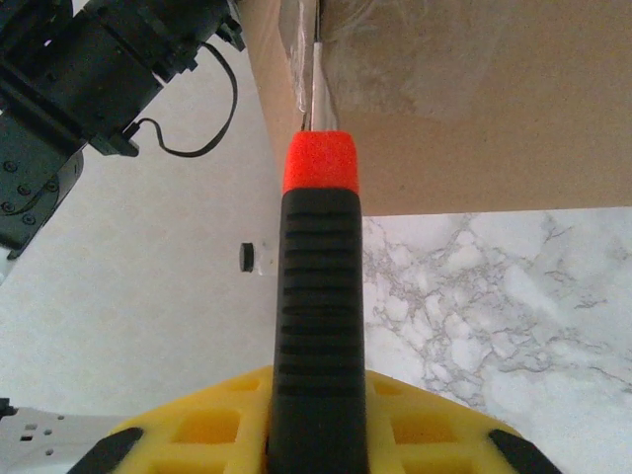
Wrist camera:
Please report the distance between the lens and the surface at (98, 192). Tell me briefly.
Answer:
Somewhere near 612 millimetres.
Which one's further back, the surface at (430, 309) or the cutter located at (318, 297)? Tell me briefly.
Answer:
The surface at (430, 309), by depth.
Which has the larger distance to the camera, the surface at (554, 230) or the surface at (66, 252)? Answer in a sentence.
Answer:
My answer is the surface at (66, 252).
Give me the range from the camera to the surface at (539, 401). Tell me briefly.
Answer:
220 millimetres, roughly.
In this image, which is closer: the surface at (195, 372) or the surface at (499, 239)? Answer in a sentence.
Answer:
Pretty sure it's the surface at (499, 239).
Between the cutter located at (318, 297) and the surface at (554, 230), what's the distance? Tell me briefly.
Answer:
195 millimetres
